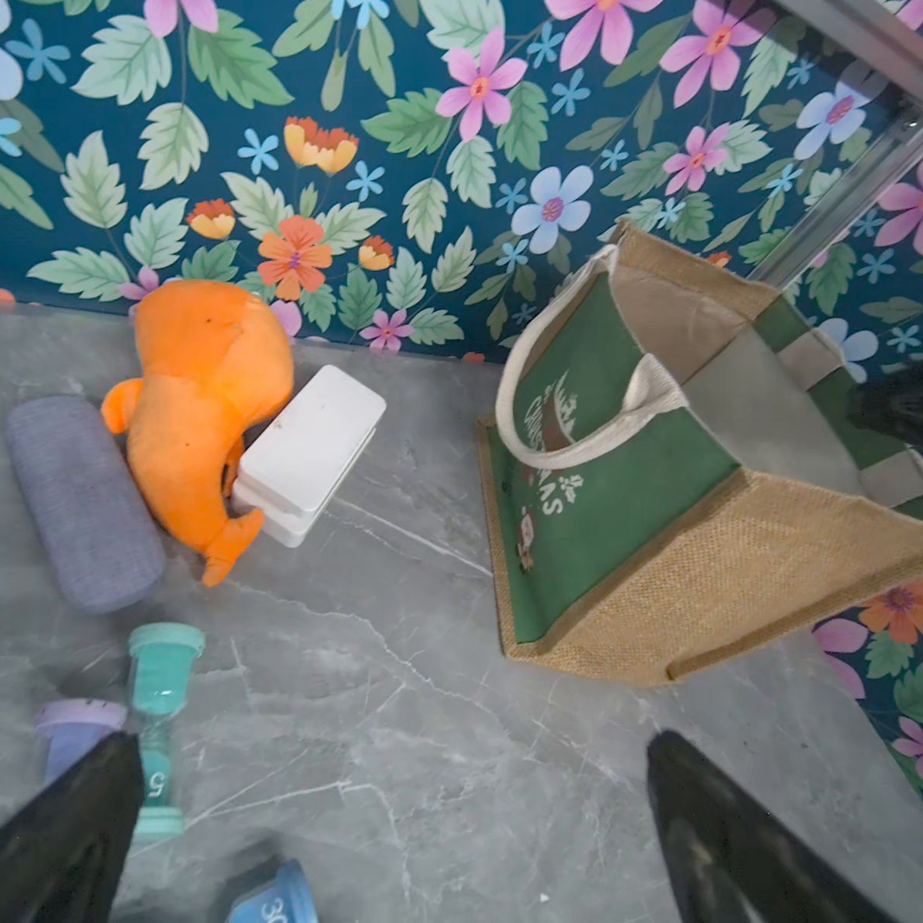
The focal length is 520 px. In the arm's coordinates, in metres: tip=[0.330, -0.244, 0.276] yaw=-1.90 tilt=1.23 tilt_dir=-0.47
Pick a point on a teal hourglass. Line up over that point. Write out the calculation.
Teal hourglass: pixel (158, 718)
Spot straight below the gripper: (220, 888)
Offset right in the picture ≈ -0.053 m
Offset up in the picture ≈ 0.072 m
Picture right, in the arm's axes = (cos(yaw), sin(yaw)) = (cos(-1.90), sin(-1.90)) = (-0.323, -0.946)
Picture up, in the arm's axes = (-sin(yaw), cos(yaw)) = (0.946, -0.323)
Move = offset right * picture right + offset up * picture up = -0.053 * (-0.323, -0.946) + 0.072 * (0.946, -0.323) = (0.085, 0.027) m
Target = tip + move = (0.330, -0.244) + (0.085, 0.027) = (0.415, -0.217) m
Distance to move = sqrt(0.085^2 + 0.027^2) = 0.089 m
Lined up to begin with (within 0.02 m)? 0.089 >= 0.02, so no
